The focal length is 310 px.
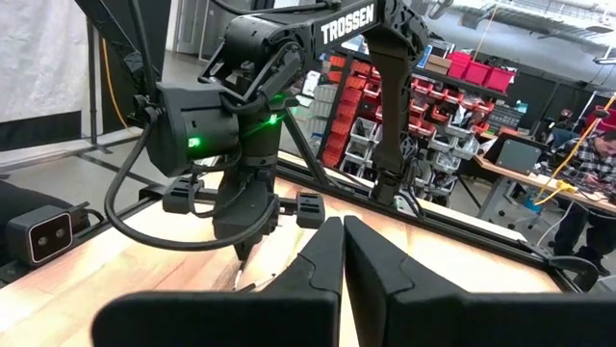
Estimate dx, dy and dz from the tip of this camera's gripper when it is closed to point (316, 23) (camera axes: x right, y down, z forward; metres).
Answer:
(-0.004, -0.165, 0.194)

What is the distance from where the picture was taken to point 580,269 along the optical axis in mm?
619

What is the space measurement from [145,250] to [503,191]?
105.55 inches

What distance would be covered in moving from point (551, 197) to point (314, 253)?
94.49 inches

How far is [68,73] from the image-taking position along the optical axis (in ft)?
7.021

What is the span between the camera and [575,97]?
358.7cm

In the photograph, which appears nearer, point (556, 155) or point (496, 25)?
point (556, 155)

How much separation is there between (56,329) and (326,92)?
8.444 ft

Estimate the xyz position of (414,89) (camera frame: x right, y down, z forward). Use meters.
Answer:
(0.687, -0.557, 2.037)

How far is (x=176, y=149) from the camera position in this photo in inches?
9.60

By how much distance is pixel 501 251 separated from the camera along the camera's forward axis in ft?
2.117

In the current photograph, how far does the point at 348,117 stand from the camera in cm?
248.0

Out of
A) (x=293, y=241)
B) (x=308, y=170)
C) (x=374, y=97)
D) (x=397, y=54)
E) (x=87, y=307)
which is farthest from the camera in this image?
(x=374, y=97)

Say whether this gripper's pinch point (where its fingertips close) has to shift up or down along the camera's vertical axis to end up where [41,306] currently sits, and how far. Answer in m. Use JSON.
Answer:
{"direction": "down", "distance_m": 0.104}

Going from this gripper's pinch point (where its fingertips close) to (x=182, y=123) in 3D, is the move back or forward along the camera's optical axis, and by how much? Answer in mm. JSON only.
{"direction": "forward", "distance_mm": 137}

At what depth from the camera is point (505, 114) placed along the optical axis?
11.047ft

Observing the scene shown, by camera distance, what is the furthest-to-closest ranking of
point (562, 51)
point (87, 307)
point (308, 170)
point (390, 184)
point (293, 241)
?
point (562, 51), point (308, 170), point (390, 184), point (293, 241), point (87, 307)

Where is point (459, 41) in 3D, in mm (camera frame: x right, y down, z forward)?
(2058, -1813, 4245)

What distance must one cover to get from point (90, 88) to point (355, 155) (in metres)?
2.019

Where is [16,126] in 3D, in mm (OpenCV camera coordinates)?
(-1847, -300, 1953)

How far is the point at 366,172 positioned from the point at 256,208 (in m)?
1.993

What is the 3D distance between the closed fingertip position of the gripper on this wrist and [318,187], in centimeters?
58.3

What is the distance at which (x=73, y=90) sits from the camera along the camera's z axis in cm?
220.5

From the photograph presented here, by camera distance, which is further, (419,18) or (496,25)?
(496,25)

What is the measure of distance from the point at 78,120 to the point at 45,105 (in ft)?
0.819

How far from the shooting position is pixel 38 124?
2.070 metres

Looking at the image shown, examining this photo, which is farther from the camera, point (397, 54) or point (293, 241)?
point (293, 241)
